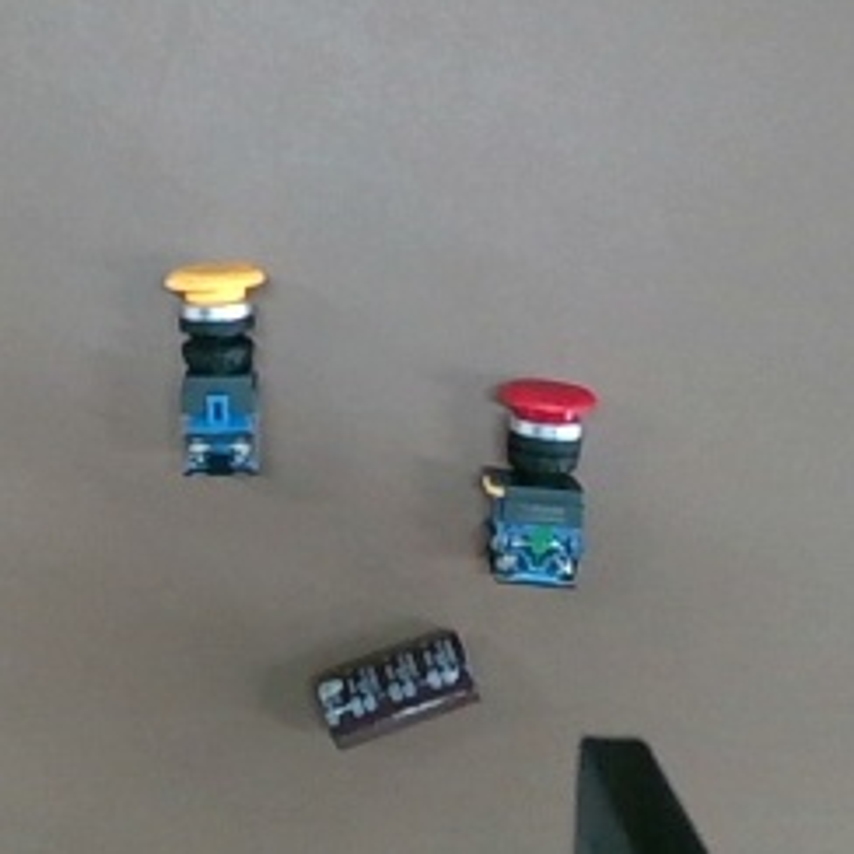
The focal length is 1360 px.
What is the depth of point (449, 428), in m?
0.555
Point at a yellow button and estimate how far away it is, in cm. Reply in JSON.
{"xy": [208, 281], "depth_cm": 51.9}
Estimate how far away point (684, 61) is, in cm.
54.5
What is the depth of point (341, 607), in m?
0.560
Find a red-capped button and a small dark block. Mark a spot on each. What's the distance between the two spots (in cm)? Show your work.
Red-capped button: pixel (533, 397), depth ≈ 53.3 cm
Small dark block: pixel (418, 677), depth ≈ 53.5 cm
Gap across the image ≈ 12.0 cm
Depth gap = 53.5 - 53.3 = 0.2 cm
Straight-line distance = √(gap across the image² + depth gap²) = √(12.0² + 0.2²) = 12.0 cm
